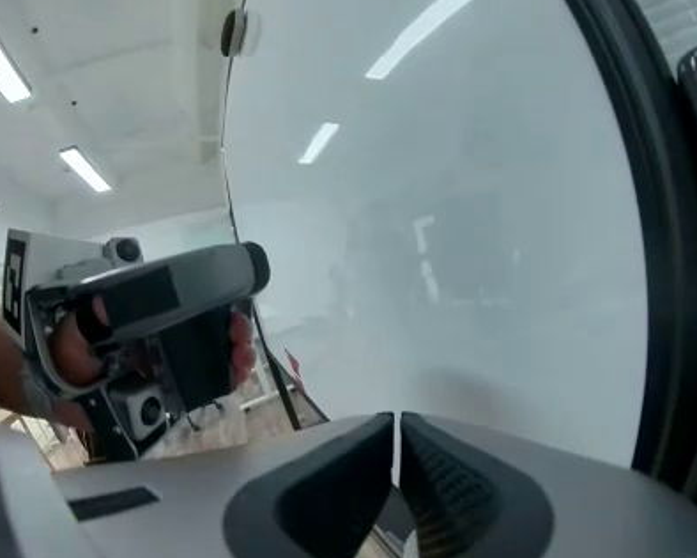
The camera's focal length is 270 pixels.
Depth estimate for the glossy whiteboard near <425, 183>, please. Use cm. About 14.9 cm.
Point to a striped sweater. I don't see the striped sweater anywhere in the frame.
